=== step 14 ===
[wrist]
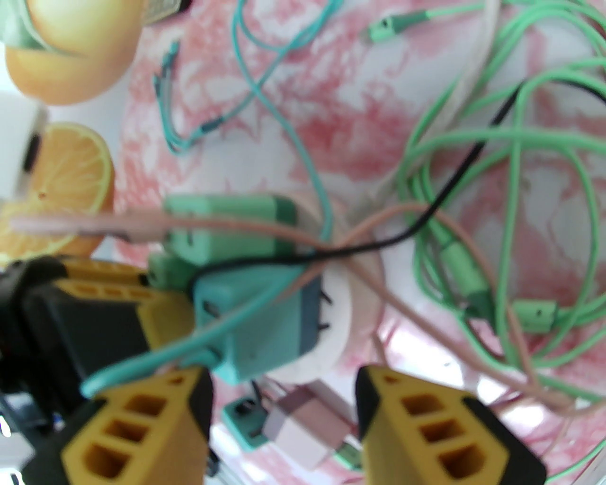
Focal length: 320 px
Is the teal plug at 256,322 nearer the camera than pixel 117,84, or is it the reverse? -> The teal plug at 256,322
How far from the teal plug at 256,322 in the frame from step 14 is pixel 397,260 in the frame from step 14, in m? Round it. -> 0.07 m
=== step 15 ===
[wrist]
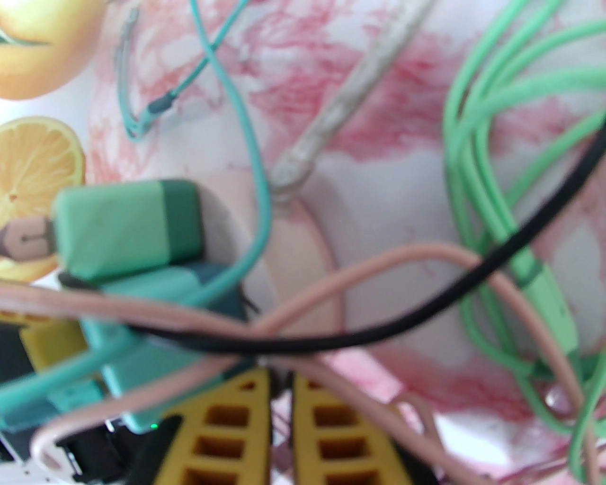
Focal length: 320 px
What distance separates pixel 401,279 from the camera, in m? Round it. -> 0.09 m
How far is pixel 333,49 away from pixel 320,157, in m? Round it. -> 0.04 m
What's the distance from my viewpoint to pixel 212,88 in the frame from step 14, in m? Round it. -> 0.23 m
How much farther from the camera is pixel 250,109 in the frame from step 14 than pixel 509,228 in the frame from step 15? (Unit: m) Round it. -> 0.14 m
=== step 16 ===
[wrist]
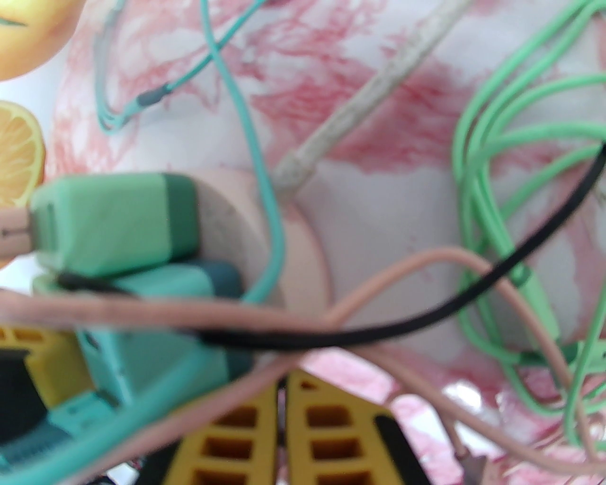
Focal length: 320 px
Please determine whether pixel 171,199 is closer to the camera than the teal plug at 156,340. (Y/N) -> N
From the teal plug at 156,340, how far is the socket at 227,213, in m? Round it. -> 0.04 m
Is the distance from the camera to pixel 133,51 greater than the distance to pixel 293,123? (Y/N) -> Y
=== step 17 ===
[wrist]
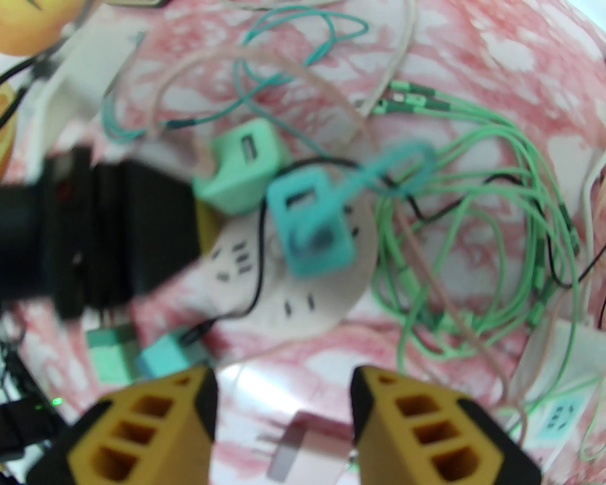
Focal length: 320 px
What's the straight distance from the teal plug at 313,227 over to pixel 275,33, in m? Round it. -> 0.19 m
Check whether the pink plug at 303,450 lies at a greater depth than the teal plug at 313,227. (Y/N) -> Y
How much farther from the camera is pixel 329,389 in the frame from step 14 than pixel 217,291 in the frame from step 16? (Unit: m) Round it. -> 0.08 m
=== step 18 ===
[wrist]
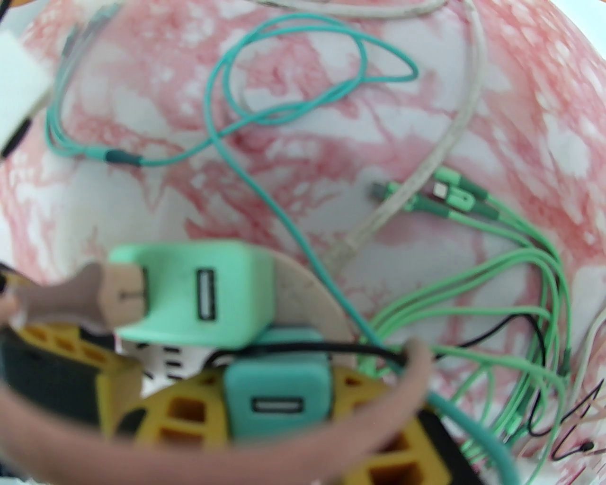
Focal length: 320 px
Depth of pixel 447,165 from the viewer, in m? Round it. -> 0.14 m
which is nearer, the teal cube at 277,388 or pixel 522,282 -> The teal cube at 277,388
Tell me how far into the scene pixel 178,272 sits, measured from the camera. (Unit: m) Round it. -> 0.08 m
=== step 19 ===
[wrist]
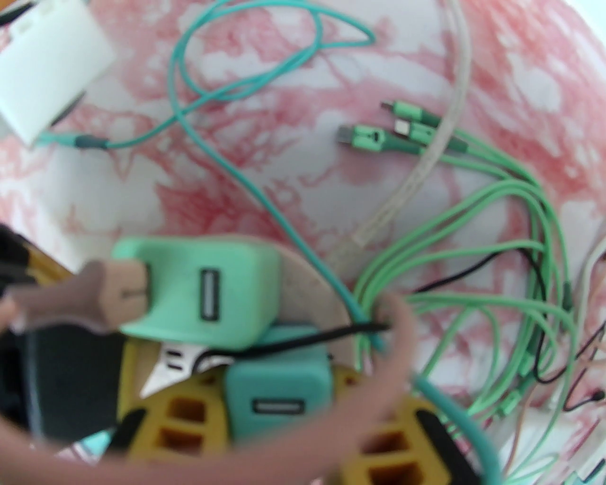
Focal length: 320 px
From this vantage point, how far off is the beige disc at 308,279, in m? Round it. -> 0.11 m
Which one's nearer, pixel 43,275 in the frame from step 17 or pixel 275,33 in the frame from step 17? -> Pixel 43,275 in the frame from step 17
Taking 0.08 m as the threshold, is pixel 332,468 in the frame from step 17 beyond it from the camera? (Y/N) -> Y
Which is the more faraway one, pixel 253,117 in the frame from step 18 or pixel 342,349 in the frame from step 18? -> Pixel 253,117 in the frame from step 18
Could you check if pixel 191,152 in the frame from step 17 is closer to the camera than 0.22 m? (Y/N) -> Y
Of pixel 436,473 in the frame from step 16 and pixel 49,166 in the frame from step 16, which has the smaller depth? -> Pixel 436,473 in the frame from step 16
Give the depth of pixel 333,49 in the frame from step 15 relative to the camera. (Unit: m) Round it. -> 0.09 m
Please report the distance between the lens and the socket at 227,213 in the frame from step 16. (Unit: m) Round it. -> 0.09 m
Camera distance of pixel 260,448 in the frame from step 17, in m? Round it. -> 0.18 m
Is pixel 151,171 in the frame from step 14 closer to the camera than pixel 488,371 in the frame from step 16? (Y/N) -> N
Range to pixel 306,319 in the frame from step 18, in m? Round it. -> 0.10 m
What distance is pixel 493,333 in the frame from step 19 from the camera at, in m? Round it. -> 0.13 m
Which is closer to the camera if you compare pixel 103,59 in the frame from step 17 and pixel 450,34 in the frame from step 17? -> Pixel 103,59 in the frame from step 17
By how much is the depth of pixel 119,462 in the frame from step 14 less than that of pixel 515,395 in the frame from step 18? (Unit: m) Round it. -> 0.07 m
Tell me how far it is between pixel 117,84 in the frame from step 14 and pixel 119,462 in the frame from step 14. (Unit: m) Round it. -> 0.54 m
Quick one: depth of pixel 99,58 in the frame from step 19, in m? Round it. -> 0.07 m
